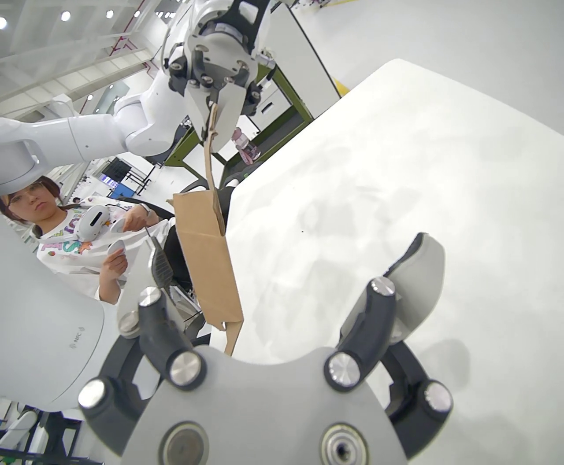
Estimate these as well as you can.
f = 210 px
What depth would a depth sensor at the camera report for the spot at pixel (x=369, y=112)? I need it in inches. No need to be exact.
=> 17 inches
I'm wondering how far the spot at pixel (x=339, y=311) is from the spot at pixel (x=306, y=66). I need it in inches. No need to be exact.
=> 58 inches
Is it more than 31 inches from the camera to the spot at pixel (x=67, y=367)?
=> nope
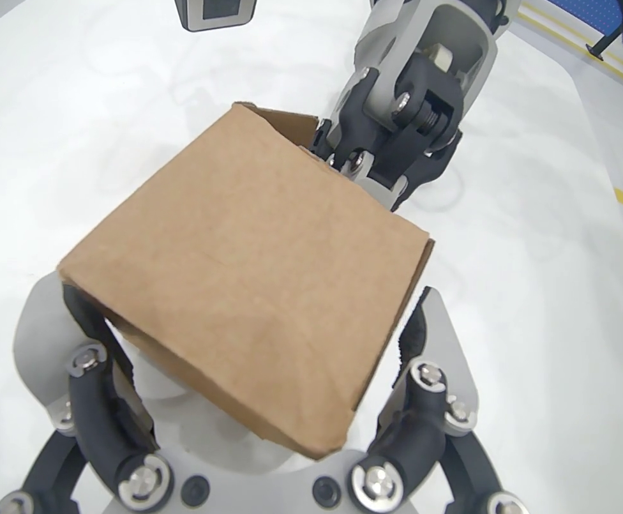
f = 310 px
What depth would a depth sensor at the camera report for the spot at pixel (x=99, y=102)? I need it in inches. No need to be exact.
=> 7 inches
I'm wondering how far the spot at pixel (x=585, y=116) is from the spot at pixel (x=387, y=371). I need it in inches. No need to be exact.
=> 19 inches
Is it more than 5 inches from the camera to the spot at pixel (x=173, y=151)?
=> yep
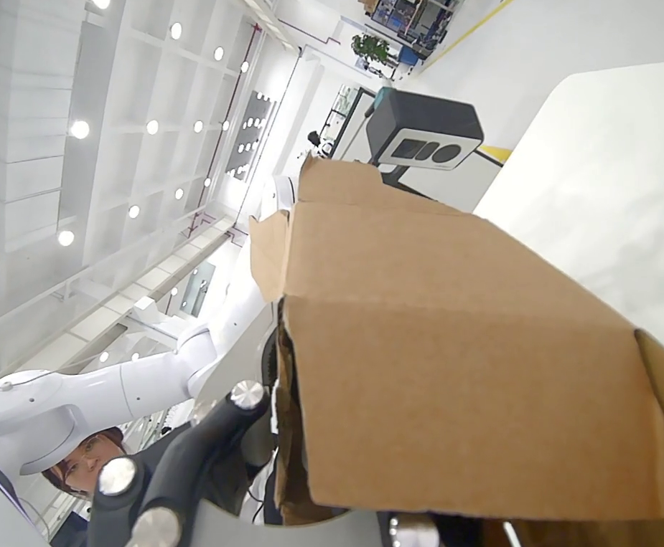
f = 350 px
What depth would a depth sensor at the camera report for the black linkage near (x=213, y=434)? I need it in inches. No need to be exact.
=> 3 inches
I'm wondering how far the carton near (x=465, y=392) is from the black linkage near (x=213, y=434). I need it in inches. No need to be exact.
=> 2 inches
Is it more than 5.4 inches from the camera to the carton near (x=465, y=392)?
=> nope
